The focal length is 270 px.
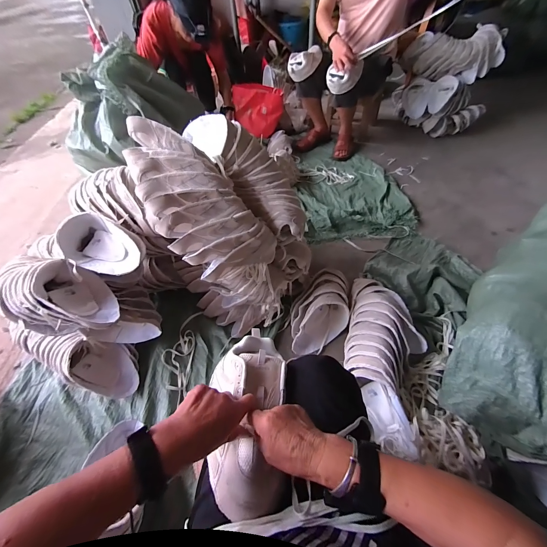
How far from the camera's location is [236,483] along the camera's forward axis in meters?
0.379

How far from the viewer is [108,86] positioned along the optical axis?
1039 mm

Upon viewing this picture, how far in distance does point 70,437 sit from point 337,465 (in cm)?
85.8

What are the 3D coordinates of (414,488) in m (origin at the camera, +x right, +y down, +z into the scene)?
(0.153, 0.233, 0.291)

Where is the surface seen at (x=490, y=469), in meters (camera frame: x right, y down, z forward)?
(0.544, 0.491, 0.672)

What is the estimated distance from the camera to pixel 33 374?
2.934 ft

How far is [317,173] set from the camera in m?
1.549

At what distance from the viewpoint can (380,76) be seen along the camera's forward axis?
1535 mm

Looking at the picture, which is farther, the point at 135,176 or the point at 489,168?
the point at 489,168

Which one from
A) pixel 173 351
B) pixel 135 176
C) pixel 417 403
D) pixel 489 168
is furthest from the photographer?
pixel 489 168

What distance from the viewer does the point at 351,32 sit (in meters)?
1.433

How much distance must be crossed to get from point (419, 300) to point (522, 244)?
37.4 cm

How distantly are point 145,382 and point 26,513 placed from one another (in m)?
0.691

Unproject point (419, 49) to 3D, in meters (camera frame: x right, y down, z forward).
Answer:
(0.954, -1.467, 1.761)

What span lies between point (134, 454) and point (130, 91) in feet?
4.080

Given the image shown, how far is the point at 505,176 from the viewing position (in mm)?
1584

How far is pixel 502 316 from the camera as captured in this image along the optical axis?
0.612 m

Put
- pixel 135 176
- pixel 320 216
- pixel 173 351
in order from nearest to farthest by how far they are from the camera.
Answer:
pixel 135 176 < pixel 173 351 < pixel 320 216

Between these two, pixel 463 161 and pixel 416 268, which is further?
pixel 463 161

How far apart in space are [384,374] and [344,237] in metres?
0.700

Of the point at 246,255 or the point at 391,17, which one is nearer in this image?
the point at 246,255

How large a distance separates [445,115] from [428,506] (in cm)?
214.3

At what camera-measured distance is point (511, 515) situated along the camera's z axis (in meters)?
0.266
